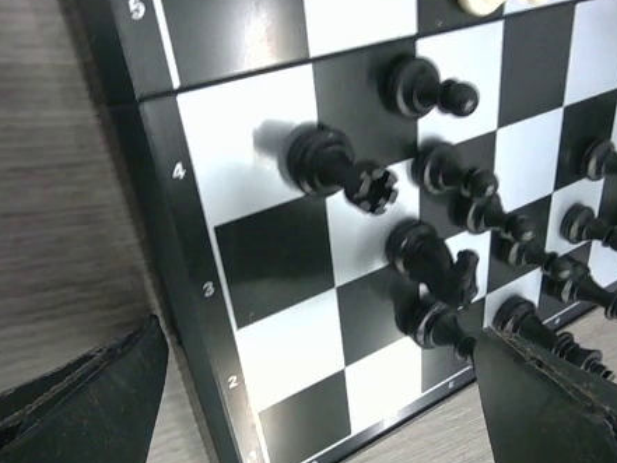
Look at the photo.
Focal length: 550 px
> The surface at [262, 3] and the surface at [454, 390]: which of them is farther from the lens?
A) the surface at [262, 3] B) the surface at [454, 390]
B) the surface at [454, 390]
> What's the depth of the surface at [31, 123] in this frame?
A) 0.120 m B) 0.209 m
A) 0.120 m
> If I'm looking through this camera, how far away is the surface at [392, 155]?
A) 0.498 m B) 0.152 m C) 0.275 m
B) 0.152 m
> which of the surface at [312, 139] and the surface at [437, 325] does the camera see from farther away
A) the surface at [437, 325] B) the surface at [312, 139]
A) the surface at [437, 325]
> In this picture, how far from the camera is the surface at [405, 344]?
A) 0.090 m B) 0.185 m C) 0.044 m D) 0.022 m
B) 0.185 m
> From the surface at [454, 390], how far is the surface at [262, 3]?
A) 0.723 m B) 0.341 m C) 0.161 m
C) 0.161 m
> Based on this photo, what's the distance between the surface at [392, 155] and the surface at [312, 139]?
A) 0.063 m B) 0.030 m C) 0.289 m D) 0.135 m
B) 0.030 m
